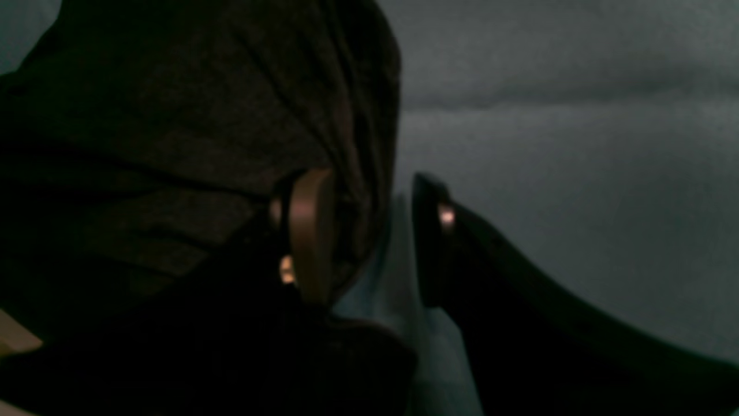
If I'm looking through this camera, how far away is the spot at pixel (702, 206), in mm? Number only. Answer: 103
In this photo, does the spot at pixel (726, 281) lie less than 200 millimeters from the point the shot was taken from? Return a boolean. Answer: true
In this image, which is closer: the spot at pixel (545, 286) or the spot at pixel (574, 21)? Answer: spot at pixel (545, 286)
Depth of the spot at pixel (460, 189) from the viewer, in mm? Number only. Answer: 126
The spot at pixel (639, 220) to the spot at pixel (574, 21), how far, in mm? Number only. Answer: 72
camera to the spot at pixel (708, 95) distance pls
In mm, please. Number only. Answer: 98
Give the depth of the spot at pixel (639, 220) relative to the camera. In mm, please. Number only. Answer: 109
